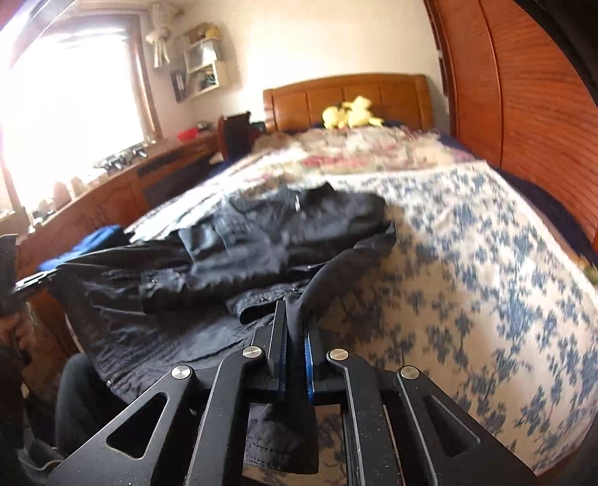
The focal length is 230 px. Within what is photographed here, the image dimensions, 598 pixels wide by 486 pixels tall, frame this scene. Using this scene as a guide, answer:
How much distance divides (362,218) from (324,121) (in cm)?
148.8

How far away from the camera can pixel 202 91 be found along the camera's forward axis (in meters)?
1.729

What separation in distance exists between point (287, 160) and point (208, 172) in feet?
2.979

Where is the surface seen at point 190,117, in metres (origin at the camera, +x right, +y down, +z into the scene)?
(-1.090, -1.400, 2.008)

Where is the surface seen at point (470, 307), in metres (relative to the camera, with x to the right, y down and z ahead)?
(0.250, 0.084, 0.244)

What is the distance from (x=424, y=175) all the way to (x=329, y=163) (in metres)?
0.469

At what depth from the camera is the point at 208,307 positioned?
0.341m

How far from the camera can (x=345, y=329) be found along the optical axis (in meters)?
0.279

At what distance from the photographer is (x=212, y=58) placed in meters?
1.505

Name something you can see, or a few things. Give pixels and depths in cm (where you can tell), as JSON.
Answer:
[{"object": "jacket", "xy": [261, 239]}, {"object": "bedspread", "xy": [486, 280], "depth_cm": 27.0}]

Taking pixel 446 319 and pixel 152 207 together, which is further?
pixel 152 207

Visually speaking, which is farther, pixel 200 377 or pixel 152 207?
pixel 152 207

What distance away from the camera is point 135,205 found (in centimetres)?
120.8

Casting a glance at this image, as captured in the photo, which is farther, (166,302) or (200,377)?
(166,302)

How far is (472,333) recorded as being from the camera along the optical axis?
0.680 ft

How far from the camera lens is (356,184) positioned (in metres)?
0.709

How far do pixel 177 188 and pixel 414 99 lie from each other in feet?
6.613

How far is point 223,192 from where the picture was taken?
2.981 ft
